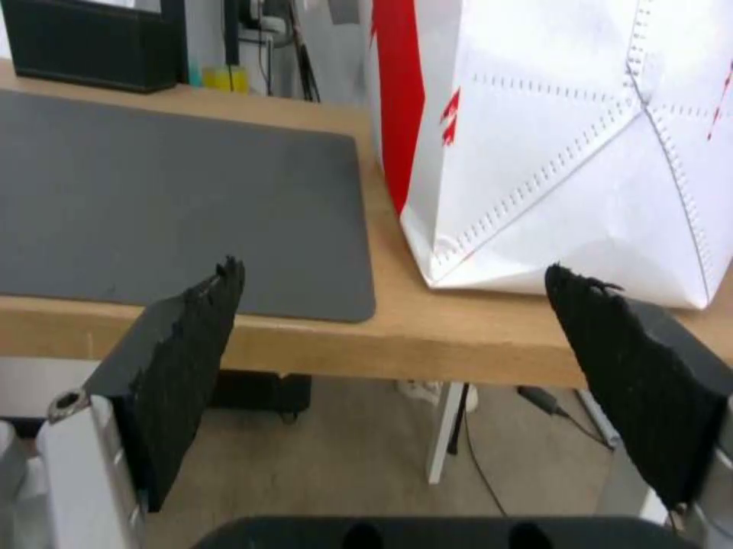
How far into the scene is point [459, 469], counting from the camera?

around 44.0 inches

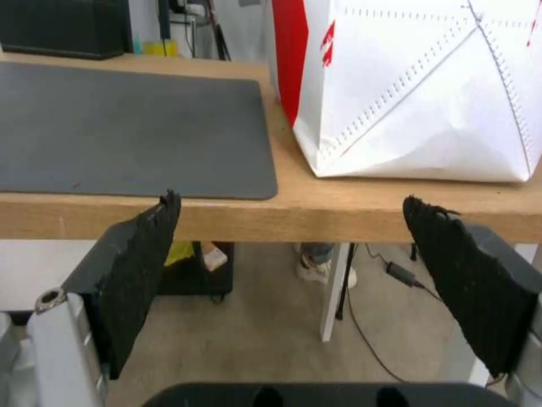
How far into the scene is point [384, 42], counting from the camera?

around 7.6 inches

